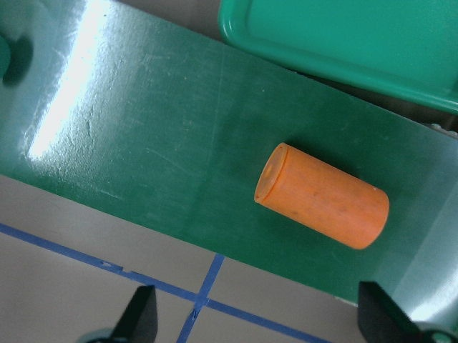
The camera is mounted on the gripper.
The orange cylinder at (299, 186) from the green tray at (393, 48), distance?
(A) 0.168 m (B) 0.607 m (C) 1.154 m (D) 0.319 m
(A)
In the real world, how wide is the orange cylinder at (299, 186)?
(A) 0.098 m (B) 0.020 m (C) 0.045 m (D) 0.009 m
(C)
how long is the orange cylinder at (299, 186) actually, not in the image
(A) 0.091 m (B) 0.163 m
(A)
Seen from the camera, which is farther off, the green tray at (393, 48) or the orange cylinder at (299, 186)?
(A) the green tray (B) the orange cylinder
(A)
